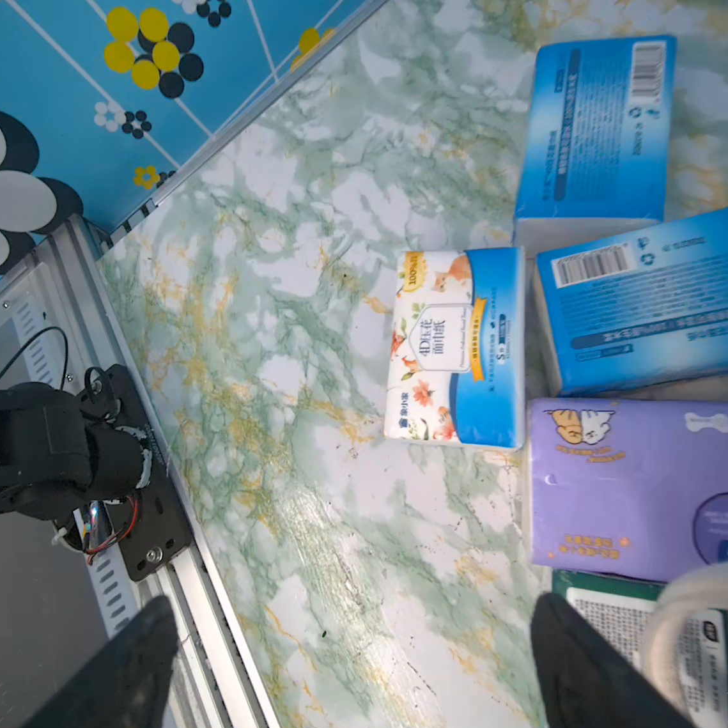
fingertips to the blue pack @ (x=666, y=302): 26.7 cm
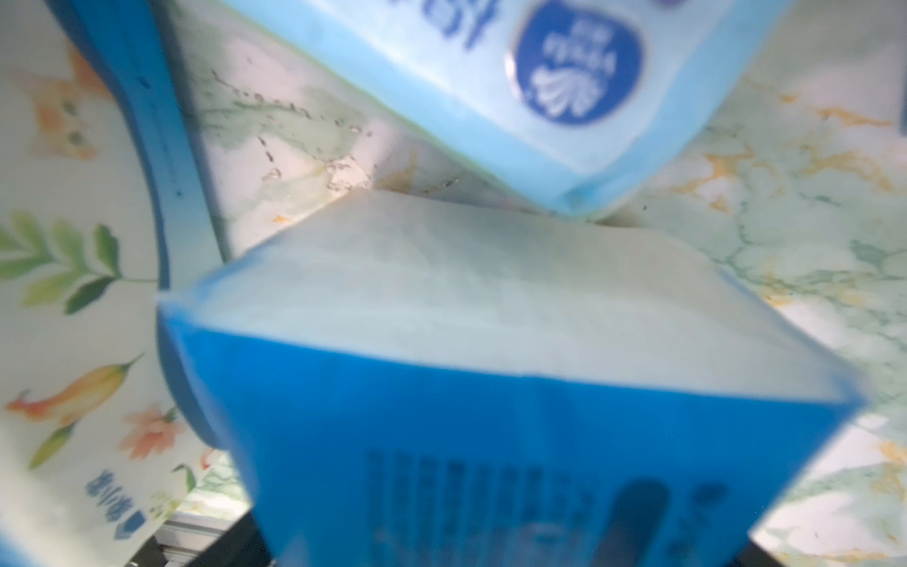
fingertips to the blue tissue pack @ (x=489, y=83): 9.2 cm
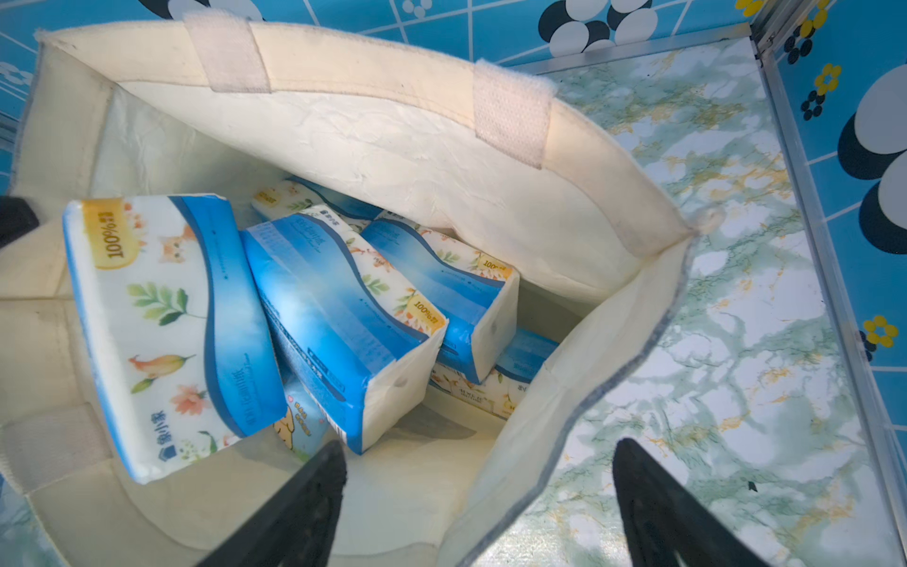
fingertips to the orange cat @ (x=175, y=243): 19.7 cm
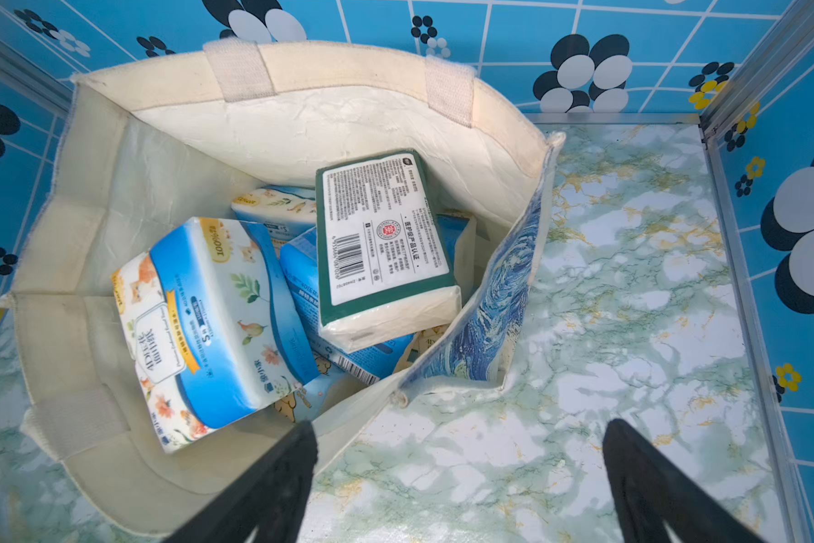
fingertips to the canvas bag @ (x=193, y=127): 30.0 cm
